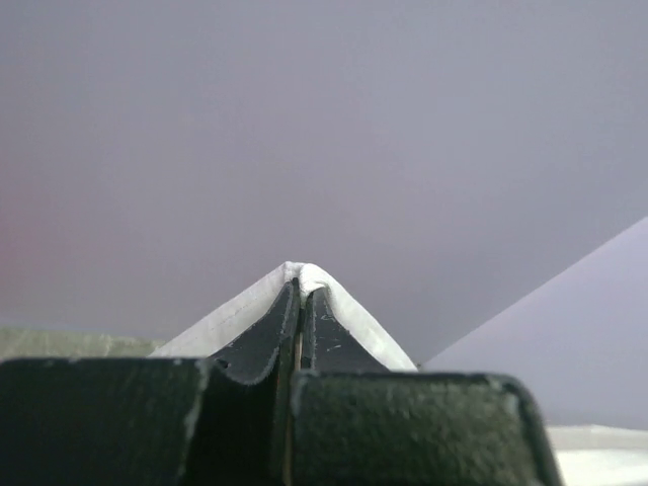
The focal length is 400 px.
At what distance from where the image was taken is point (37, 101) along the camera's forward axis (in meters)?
0.354

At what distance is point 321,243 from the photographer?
0.598 m

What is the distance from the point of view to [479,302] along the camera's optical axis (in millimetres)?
887

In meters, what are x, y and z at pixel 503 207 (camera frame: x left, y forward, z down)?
(-0.294, 0.640, -0.062)

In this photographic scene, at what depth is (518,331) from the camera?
0.910m

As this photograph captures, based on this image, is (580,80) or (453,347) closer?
(580,80)

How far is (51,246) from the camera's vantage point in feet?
1.565

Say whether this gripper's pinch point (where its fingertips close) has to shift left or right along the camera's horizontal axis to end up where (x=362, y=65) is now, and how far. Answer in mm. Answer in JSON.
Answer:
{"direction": "right", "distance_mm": 47}

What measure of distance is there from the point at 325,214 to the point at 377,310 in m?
0.318

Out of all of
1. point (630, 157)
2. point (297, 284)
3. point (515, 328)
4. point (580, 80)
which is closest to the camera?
point (297, 284)

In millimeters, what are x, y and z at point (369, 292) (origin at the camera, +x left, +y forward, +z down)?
(-86, 735, 86)

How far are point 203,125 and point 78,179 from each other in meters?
0.149

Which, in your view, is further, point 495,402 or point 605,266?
point 605,266

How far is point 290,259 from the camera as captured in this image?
1.991ft

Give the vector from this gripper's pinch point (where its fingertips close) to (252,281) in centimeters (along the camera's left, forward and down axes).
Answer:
(10.4, 47.6, 4.0)

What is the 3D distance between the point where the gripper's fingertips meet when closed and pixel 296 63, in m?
0.306

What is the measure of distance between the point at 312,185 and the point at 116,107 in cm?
23.3

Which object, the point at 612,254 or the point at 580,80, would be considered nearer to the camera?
the point at 580,80

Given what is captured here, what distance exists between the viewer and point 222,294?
0.630 metres

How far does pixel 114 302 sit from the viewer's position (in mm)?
580

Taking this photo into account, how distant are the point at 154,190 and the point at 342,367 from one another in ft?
1.434

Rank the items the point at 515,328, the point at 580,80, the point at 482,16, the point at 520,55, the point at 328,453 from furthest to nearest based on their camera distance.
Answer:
the point at 515,328 > the point at 580,80 > the point at 520,55 > the point at 482,16 > the point at 328,453

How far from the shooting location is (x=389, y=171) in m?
0.522

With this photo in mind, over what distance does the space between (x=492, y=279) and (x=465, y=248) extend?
16.7 cm

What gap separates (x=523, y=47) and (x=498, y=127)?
0.102m

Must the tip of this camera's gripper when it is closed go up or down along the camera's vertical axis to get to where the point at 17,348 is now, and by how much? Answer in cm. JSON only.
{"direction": "down", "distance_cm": 12.5}

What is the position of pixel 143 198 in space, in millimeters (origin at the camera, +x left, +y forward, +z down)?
(209, 460, -54)
